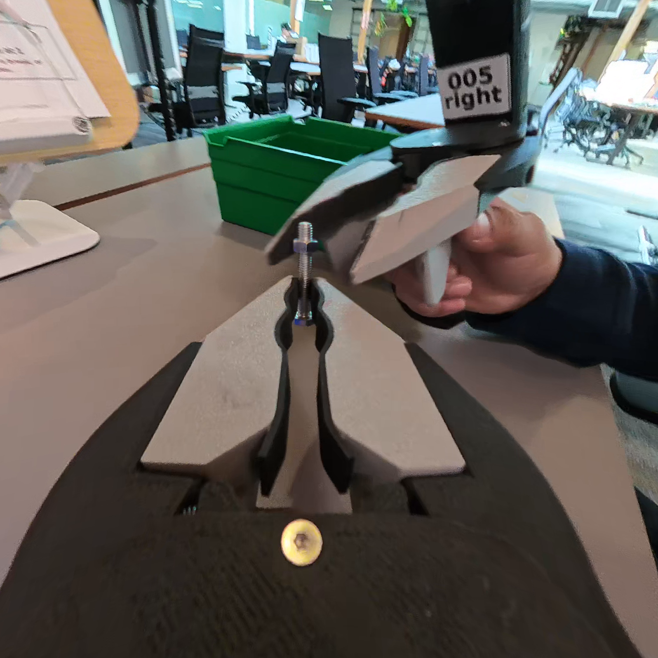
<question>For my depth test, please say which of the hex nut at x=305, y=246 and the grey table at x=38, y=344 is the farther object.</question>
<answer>grey table</answer>
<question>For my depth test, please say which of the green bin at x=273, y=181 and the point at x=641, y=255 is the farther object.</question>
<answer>point at x=641, y=255</answer>
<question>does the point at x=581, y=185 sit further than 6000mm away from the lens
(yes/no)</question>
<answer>No</answer>
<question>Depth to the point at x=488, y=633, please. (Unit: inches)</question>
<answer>2</answer>
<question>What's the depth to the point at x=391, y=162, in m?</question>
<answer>0.19</answer>
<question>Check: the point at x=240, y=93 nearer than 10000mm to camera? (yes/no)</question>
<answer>Yes</answer>
